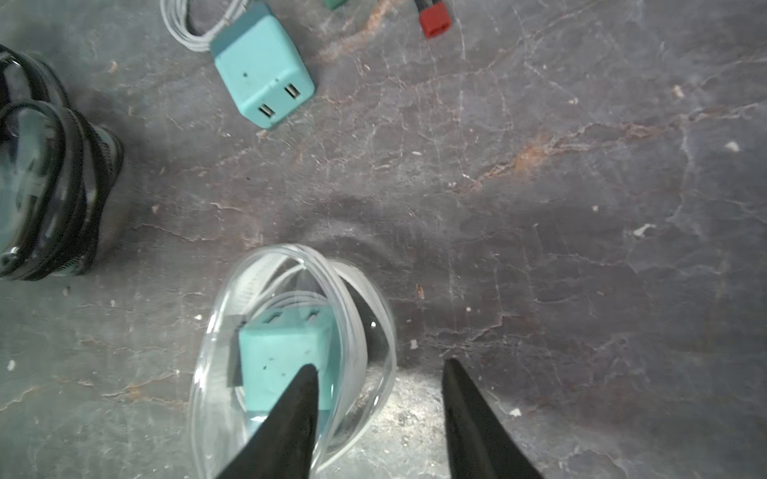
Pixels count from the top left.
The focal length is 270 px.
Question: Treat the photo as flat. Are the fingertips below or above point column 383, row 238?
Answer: Below

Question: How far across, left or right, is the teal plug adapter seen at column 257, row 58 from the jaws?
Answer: Left by 6.4 cm

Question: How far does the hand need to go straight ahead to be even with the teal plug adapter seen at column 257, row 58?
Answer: 9.9 cm

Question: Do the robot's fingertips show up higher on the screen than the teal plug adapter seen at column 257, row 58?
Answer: No

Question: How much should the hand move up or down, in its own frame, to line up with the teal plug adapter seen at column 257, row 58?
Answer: Up by 10.1 cm

